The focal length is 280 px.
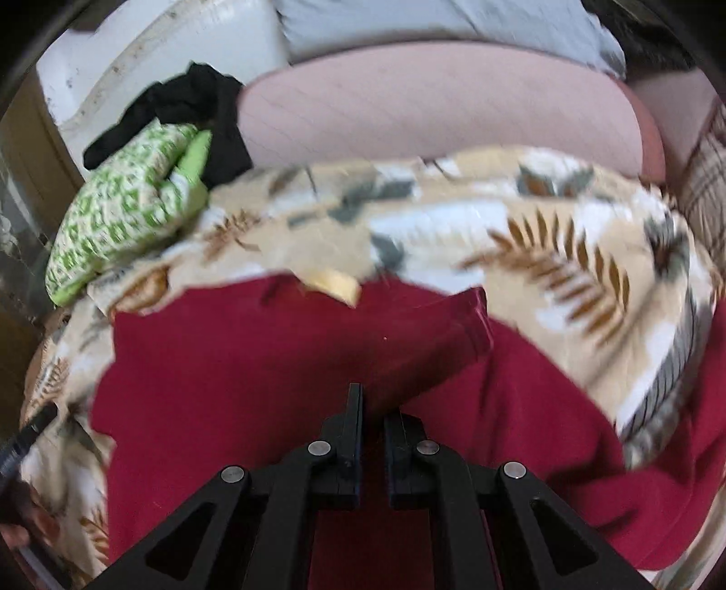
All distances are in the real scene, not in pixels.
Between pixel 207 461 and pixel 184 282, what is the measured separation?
8.77 inches

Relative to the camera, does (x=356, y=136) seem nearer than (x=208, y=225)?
Yes

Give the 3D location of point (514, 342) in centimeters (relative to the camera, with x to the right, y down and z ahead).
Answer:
(8.3, 1.1, 13.9)

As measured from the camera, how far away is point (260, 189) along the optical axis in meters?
0.345

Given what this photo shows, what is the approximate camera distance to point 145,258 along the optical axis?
13.71 inches

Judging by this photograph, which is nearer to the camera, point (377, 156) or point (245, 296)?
point (245, 296)

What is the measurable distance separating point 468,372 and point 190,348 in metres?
0.193

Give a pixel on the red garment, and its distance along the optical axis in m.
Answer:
(236, 363), 0.172 m

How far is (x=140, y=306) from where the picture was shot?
0.280 m

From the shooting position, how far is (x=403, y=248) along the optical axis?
0.227 metres

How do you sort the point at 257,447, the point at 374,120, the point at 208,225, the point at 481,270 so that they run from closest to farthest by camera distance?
the point at 257,447 < the point at 481,270 < the point at 374,120 < the point at 208,225

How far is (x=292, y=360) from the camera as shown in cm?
16.6

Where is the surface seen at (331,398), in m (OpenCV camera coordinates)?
(-0.018, 0.041, 0.146)

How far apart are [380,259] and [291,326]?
0.094 m

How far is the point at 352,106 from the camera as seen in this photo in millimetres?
275

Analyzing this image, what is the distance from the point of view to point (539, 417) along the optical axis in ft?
0.361

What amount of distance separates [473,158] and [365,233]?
0.165 meters

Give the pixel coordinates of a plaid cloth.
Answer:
(699, 182)

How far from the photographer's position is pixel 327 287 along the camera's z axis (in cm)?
21.3
